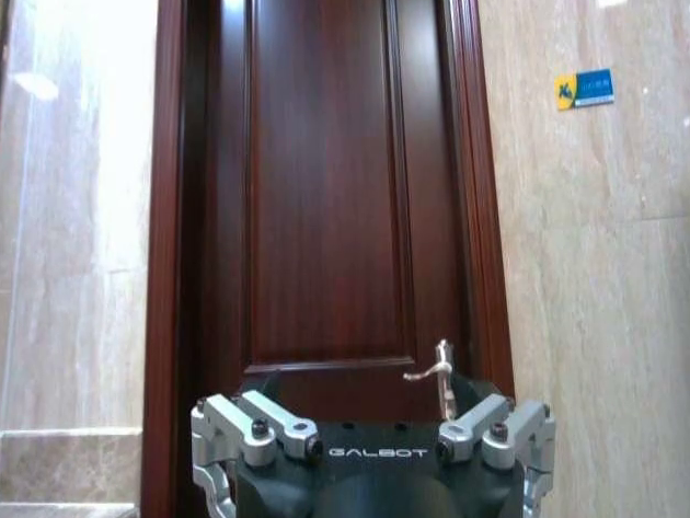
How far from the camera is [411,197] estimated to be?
888 millimetres

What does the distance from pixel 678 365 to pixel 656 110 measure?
1.303 feet

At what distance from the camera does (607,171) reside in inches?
29.26

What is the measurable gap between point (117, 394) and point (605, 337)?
3.486 feet

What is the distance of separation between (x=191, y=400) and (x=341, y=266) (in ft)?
1.418

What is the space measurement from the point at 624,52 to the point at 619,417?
1.919 feet

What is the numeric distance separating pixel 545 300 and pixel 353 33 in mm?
705

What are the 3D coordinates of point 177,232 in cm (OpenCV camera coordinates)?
(-40.2, -4.8, 85.7)

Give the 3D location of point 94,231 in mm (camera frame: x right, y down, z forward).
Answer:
(-635, -52, 901)

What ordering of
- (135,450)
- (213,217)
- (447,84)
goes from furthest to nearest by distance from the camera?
(213,217)
(447,84)
(135,450)

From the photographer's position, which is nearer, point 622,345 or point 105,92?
point 622,345

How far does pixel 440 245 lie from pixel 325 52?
509 millimetres

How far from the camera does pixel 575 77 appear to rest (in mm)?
783

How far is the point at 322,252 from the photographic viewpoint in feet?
2.960

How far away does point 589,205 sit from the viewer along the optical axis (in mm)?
739

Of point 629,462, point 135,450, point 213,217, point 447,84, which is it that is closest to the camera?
point 629,462

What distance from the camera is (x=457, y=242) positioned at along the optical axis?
0.836m

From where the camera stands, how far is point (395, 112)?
92.6cm

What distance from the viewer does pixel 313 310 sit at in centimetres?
88.4

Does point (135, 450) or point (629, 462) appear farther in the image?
point (135, 450)

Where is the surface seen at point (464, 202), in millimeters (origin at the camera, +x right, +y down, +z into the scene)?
(264, -95, 785)

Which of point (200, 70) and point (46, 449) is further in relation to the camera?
point (200, 70)

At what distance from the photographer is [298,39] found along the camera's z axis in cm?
99.8
